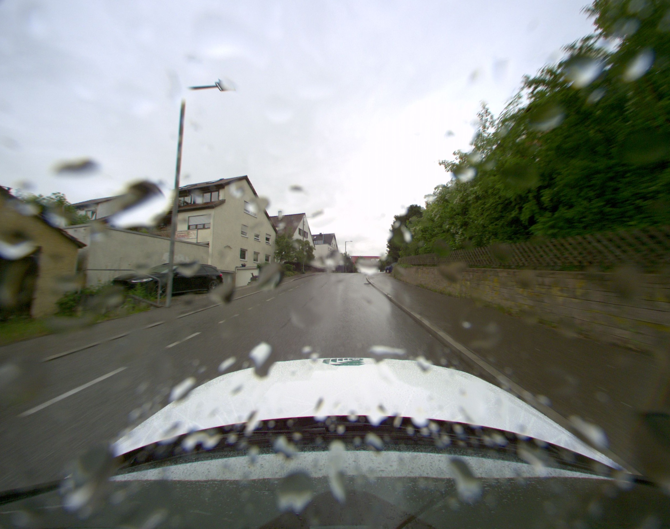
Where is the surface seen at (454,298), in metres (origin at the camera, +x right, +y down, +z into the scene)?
(4.34, 1.33, 9.47)

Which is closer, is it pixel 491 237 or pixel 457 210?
pixel 491 237

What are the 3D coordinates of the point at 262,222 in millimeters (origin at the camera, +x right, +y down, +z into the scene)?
(-9530, -4944, 30973)

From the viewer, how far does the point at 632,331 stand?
3814mm

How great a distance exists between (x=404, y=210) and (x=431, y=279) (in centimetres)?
2811

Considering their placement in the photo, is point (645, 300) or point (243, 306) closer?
point (645, 300)

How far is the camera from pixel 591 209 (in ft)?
17.8

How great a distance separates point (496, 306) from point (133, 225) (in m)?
34.8

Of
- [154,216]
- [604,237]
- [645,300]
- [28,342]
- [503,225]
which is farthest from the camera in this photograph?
[154,216]

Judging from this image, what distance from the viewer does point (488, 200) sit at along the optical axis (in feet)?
27.7

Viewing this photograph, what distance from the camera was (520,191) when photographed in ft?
23.0

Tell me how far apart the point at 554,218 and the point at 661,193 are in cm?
231

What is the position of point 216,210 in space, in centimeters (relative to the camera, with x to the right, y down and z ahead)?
(-1156, -488, 2349)

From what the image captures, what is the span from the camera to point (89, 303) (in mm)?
8944

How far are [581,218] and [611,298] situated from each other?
247 cm

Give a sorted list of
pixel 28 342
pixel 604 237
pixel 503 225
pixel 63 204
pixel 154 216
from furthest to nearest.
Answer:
pixel 154 216 > pixel 63 204 > pixel 503 225 > pixel 28 342 > pixel 604 237

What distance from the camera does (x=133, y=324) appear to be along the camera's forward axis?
6.25 meters

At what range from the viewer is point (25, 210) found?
789 cm

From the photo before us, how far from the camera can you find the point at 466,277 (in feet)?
29.8

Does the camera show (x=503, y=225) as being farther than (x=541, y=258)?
Yes

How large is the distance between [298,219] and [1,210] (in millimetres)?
40325

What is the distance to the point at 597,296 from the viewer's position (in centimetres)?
435

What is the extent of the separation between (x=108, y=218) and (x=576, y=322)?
3711 cm
